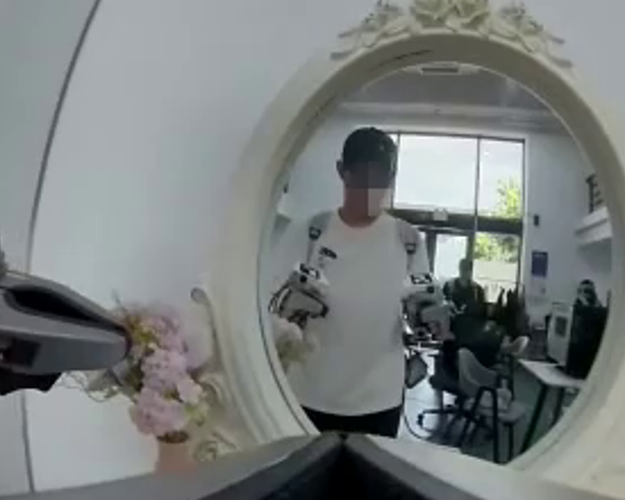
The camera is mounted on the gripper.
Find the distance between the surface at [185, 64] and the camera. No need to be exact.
roughly 21 inches

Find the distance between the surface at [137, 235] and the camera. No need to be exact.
roughly 21 inches

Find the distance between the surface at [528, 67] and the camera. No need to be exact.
roughly 14 inches

